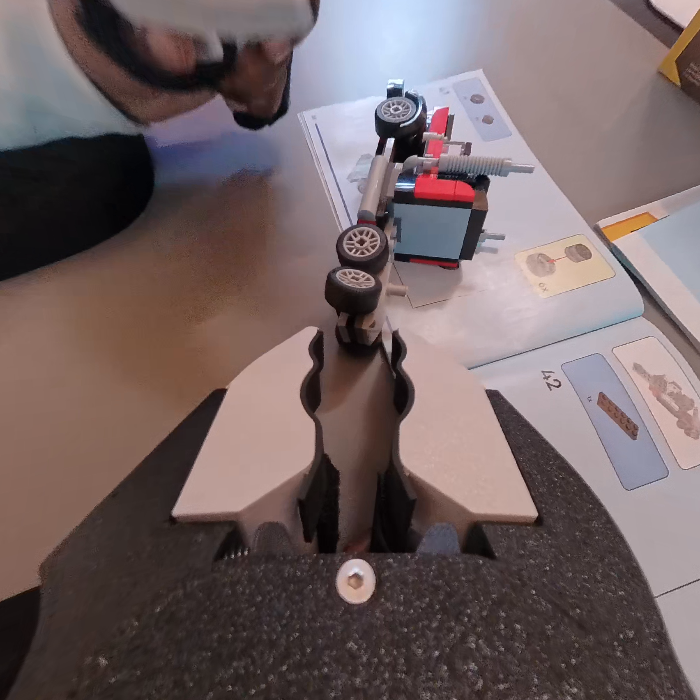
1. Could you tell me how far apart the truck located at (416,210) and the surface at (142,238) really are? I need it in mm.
151 millimetres
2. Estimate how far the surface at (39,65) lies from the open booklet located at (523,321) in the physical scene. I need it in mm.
241 millimetres
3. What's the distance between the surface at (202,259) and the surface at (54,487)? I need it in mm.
121 millimetres
